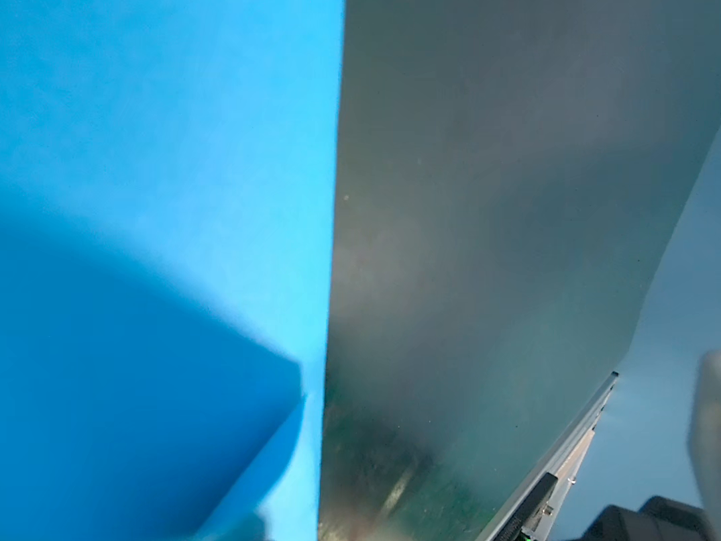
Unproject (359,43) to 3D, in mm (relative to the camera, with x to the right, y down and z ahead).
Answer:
(-1, -34, 76)

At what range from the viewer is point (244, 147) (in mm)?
62

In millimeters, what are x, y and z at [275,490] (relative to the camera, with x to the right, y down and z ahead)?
(-18, 42, 88)

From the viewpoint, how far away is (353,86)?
0.255ft

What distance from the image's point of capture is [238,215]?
65 mm

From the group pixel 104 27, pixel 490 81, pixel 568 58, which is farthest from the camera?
pixel 568 58

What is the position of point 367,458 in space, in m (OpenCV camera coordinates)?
(0.001, 0.053, 0.136)

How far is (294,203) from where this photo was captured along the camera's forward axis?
73mm

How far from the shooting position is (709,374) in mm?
95

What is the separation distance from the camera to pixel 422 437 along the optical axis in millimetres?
168

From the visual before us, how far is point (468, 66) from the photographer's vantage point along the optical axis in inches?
4.13

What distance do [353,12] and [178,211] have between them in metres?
0.040

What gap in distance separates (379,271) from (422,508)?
136 mm

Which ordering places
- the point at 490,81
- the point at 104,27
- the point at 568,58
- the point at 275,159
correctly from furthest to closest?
the point at 568,58 > the point at 490,81 > the point at 275,159 > the point at 104,27

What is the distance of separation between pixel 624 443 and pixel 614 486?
6.8cm

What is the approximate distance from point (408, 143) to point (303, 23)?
38 millimetres

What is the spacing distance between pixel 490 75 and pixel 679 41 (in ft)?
0.581

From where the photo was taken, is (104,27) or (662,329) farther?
(662,329)

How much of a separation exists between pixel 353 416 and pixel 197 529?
0.166 ft

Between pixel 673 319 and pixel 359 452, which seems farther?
pixel 673 319

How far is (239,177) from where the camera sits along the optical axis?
6.3cm

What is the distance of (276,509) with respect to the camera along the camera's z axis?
91 mm

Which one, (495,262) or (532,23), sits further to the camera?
(495,262)
